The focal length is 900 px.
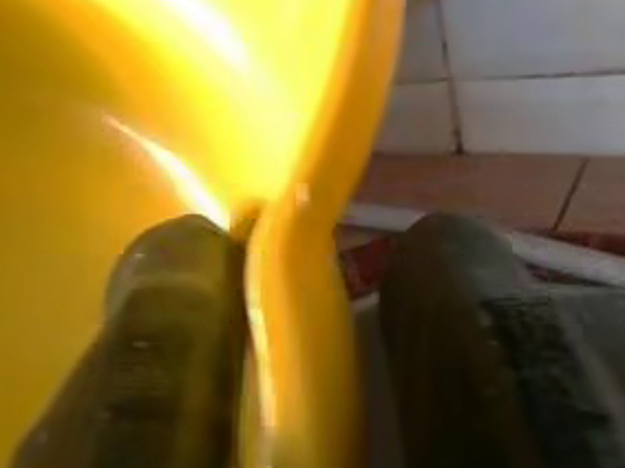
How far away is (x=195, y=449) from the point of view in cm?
6.2

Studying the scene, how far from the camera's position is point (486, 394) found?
0.222 ft

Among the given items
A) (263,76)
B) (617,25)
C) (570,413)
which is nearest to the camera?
(570,413)

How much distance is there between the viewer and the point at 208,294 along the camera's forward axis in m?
0.078

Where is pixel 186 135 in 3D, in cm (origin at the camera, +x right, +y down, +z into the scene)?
(-1.8, -1.4, 12.3)

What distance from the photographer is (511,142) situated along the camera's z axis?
16.07 inches

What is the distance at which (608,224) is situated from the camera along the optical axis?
34.8cm

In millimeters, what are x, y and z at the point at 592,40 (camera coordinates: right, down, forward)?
(114, -80, 373)

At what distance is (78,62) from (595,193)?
28.5cm

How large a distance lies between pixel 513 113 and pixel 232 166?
0.991 feet

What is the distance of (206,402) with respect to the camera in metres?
0.066

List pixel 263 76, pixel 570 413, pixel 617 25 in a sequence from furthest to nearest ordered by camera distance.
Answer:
1. pixel 617 25
2. pixel 263 76
3. pixel 570 413

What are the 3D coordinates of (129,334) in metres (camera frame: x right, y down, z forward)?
(-0.015, 0.008, 0.071)

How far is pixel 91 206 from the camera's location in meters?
0.127

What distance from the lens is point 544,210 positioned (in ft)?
1.194

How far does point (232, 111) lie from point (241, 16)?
1.3 centimetres

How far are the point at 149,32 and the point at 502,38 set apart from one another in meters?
0.295

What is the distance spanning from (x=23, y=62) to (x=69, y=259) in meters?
0.029

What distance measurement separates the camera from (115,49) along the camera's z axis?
119 mm

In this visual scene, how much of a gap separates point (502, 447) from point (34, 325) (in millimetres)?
84

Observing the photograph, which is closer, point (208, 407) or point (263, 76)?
point (208, 407)

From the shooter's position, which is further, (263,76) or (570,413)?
(263,76)
